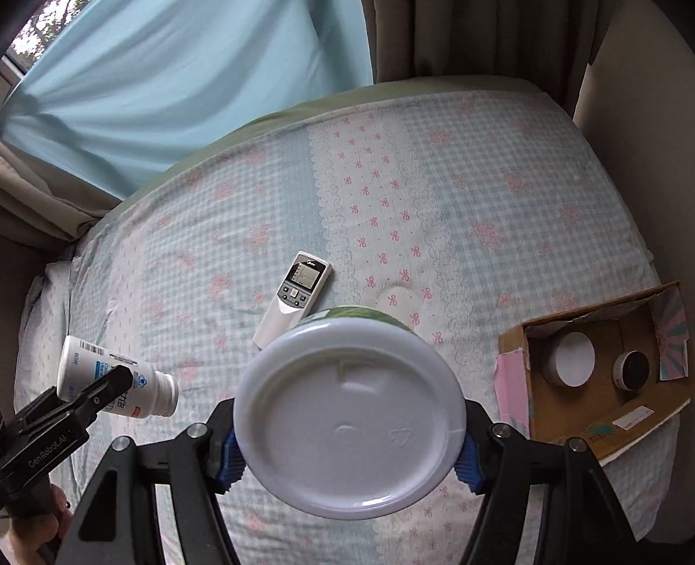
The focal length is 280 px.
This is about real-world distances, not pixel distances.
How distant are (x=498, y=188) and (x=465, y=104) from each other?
216 millimetres

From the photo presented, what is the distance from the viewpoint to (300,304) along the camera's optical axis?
38.6cm

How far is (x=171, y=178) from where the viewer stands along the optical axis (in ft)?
1.862

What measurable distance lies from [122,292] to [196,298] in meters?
0.279

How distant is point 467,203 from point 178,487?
1.458 feet

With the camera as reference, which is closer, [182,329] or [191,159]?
[182,329]

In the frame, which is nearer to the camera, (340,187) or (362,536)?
(362,536)

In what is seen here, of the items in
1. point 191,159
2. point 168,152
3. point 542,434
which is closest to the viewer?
point 542,434

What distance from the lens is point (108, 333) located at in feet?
1.635

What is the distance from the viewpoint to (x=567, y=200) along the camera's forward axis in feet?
1.145

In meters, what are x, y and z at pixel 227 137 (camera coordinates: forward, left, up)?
(0.574, 0.287, 0.354)

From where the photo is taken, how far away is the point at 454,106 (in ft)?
1.477

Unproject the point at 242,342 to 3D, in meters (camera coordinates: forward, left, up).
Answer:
(0.406, 0.161, -0.090)

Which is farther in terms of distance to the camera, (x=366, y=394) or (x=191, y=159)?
(x=191, y=159)

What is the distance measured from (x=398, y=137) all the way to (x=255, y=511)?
674mm

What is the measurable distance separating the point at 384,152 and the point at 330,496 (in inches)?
19.17

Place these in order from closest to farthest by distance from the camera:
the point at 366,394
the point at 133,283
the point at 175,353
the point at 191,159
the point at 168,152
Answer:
1. the point at 366,394
2. the point at 175,353
3. the point at 133,283
4. the point at 191,159
5. the point at 168,152

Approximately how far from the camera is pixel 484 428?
2.80 inches

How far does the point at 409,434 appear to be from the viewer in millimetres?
67

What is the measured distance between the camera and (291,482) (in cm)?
6.9

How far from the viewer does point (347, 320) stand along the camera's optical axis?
2.70 inches

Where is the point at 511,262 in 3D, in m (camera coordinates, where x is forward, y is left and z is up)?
(0.346, -0.229, 0.032)

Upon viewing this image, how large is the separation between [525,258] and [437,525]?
15.42 inches
